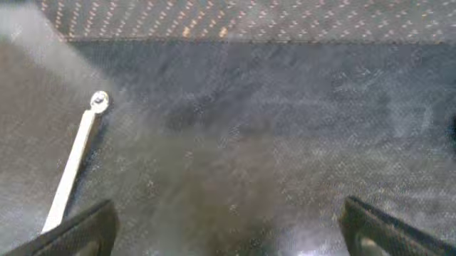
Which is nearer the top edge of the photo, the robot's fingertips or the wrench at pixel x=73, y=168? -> The wrench at pixel x=73, y=168
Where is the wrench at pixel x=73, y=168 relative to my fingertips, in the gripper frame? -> 17.5 cm left, 8.0 cm down, 12.7 cm forward
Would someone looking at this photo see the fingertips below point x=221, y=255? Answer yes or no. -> No
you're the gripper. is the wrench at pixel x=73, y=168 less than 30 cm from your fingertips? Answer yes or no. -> Yes
